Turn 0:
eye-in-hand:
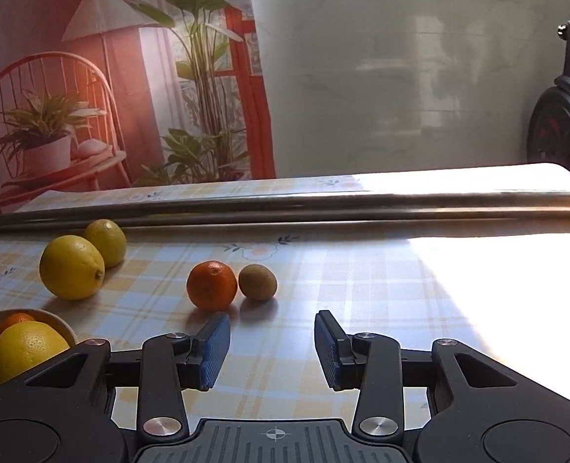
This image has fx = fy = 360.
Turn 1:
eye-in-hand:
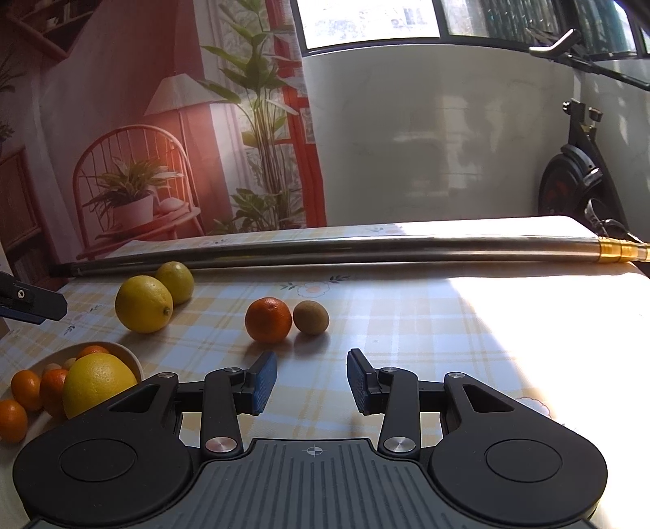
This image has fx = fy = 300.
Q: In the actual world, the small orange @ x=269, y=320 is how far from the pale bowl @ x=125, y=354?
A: Roughly 11.7 cm in a straight line.
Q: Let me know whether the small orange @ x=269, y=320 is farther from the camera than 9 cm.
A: yep
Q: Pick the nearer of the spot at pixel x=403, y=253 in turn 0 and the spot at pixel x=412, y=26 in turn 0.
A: The spot at pixel x=403, y=253 in turn 0, I think.
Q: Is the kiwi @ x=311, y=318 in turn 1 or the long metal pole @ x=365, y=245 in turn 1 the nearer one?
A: Should be the kiwi.
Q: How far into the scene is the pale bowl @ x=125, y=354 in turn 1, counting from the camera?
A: About 19.8 cm.
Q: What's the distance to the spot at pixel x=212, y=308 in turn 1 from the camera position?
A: Roughly 29.3 cm.
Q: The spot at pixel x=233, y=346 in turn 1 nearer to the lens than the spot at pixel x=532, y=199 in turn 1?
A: yep
